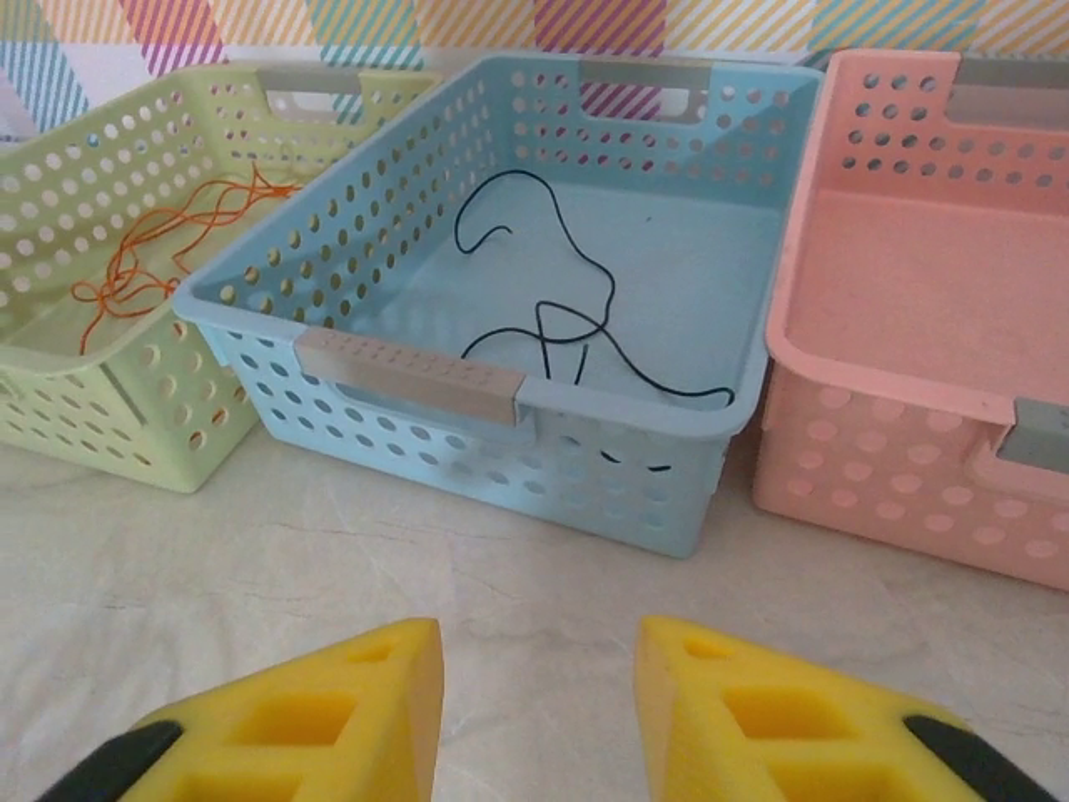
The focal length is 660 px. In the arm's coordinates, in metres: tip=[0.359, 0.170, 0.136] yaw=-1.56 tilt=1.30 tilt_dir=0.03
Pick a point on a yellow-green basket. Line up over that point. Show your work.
Yellow-green basket: at (99, 386)
Where the gripper would land: below the image
Offset right in the image ~ -0.157 m
Offset up in the image ~ 0.130 m
Image right, in the arm's axes = (cos(yaw), sin(yaw)) = (cos(-1.56), sin(-1.56)) = (0.011, -1.000)
Image up, in the arm's axes = (-sin(yaw), cos(yaw)) = (1.000, 0.011)
Move = offset right * image right + offset up * image up = -0.157 * (0.011, -1.000) + 0.130 * (1.000, 0.011) = (0.128, 0.158) m
Goal = tip + move = (0.359, 0.170) + (0.128, 0.158) = (0.487, 0.328) m
Distance to move = sqrt(0.128**2 + 0.158**2) = 0.203 m
Lined up already (within 0.02 m)? 0.203 >= 0.02, so no
